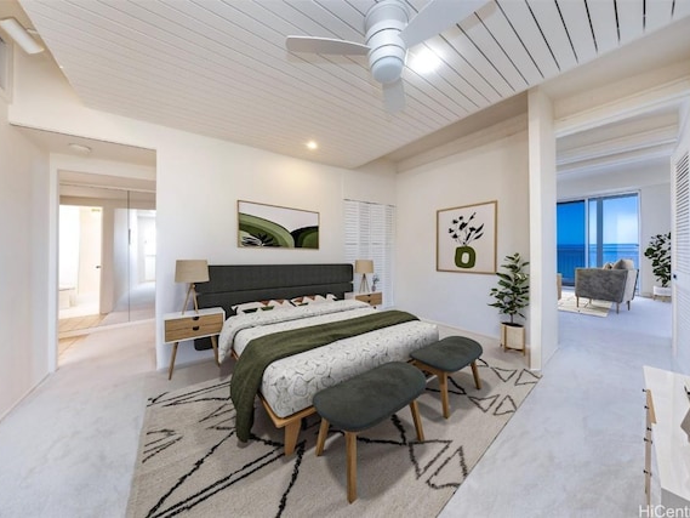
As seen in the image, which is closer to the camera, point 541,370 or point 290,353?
point 290,353

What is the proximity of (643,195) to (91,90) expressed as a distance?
34.0 ft

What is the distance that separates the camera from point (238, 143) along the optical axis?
137 inches

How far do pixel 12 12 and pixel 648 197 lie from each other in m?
10.8

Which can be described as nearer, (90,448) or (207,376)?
(90,448)

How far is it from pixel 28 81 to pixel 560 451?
5073 millimetres

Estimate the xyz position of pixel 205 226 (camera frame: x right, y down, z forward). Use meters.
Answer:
(-1.70, -0.40, 3.29)

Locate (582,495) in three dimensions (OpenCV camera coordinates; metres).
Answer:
(1.25, 1.24, 1.37)

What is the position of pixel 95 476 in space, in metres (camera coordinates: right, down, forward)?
(-1.45, 1.26, 1.58)

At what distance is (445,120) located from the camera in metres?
2.93

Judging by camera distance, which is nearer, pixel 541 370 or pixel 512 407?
pixel 512 407

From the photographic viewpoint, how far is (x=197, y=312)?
294cm

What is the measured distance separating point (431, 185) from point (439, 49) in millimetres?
2874

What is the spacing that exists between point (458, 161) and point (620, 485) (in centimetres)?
393

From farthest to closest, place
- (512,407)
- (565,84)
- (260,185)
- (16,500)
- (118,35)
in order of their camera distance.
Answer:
(260,185) → (565,84) → (512,407) → (118,35) → (16,500)

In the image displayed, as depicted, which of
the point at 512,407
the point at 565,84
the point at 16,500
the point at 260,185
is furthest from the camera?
the point at 260,185

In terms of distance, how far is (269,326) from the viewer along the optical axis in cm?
260

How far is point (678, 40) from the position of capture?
2077mm

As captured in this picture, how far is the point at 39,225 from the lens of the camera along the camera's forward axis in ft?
9.11

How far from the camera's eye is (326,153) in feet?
12.6

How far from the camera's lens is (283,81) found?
2.23 m

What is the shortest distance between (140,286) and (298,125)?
4793 mm

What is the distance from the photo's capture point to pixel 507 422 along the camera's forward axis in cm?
196
